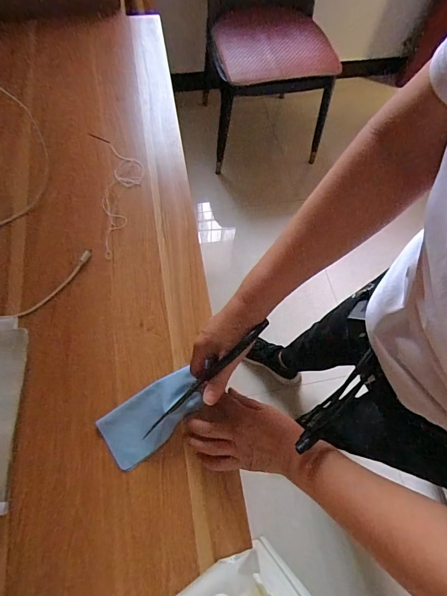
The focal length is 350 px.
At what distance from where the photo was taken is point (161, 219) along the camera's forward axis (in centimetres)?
58.5

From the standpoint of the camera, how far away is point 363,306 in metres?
0.448

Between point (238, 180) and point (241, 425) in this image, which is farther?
point (238, 180)

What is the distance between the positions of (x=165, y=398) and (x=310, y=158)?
5.648 feet

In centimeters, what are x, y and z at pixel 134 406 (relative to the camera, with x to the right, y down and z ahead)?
(-11.4, 13.8, 44.9)

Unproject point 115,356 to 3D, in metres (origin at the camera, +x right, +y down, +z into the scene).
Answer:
(-0.149, 0.081, 0.488)

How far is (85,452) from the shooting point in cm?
42.7

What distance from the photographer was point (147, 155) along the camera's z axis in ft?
2.113

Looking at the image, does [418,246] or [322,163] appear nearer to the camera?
[418,246]

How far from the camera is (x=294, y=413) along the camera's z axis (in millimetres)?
1251

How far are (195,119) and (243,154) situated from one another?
0.286m

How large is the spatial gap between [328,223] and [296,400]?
102.2 cm

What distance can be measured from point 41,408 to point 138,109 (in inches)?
22.94

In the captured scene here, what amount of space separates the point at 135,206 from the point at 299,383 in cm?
92.0

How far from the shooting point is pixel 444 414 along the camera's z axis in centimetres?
33.2

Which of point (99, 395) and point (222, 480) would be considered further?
point (99, 395)

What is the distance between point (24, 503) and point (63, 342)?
19.4 cm

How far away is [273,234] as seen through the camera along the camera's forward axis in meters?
2.012

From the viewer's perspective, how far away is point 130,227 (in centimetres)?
57.8

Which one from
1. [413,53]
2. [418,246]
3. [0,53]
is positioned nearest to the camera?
[418,246]

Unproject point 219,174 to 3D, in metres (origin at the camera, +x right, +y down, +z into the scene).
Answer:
(-0.021, -0.622, 1.768)

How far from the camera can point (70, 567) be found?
0.382m

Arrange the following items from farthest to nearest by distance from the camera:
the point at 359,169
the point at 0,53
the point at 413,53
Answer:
the point at 413,53 > the point at 0,53 > the point at 359,169
